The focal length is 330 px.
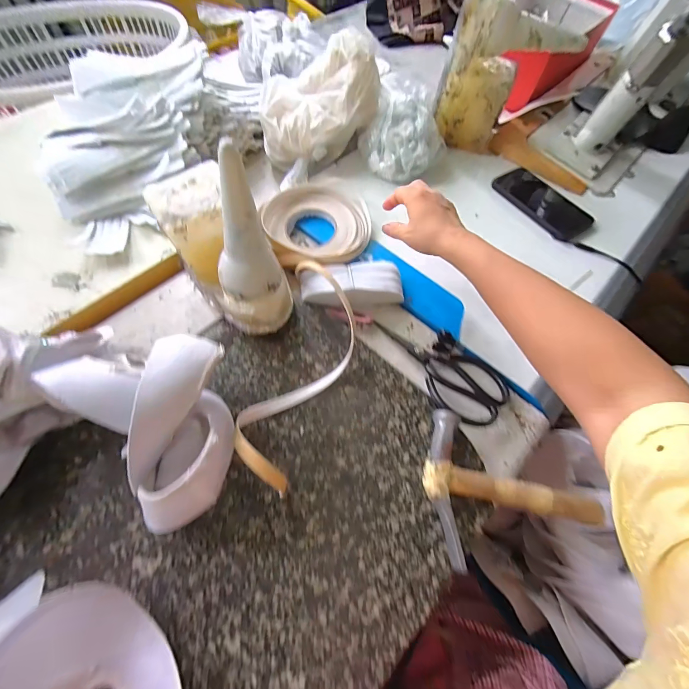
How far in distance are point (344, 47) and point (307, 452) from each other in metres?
0.61

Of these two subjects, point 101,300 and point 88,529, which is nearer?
point 88,529

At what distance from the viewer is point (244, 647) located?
27.6 cm

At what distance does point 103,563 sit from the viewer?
0.30 metres

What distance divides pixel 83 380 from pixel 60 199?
378 mm

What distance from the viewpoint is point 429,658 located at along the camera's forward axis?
0.37m

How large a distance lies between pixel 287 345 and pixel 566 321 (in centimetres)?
29.1

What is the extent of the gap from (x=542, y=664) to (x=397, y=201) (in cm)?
56.2

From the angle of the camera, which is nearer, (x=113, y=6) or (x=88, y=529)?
(x=88, y=529)

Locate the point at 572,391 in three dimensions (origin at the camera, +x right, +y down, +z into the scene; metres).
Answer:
(0.182, 0.038, 0.262)

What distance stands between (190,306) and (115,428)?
22.0cm

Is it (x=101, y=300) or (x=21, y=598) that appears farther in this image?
(x=101, y=300)

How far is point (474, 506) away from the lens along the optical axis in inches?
13.09

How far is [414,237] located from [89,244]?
0.46m

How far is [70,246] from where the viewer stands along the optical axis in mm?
456

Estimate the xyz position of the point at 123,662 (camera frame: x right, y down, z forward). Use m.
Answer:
(-0.167, 0.240, 0.248)

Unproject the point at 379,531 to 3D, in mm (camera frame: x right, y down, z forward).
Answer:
(34, 182, 319)

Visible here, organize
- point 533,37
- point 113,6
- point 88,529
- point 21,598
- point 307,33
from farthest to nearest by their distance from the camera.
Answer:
point 113,6
point 307,33
point 533,37
point 88,529
point 21,598

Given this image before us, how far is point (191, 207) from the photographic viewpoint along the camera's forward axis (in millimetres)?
367

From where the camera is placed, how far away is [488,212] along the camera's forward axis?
552mm

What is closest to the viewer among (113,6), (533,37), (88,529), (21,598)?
(21,598)

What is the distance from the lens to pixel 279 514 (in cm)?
32.3

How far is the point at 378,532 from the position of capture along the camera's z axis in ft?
1.05
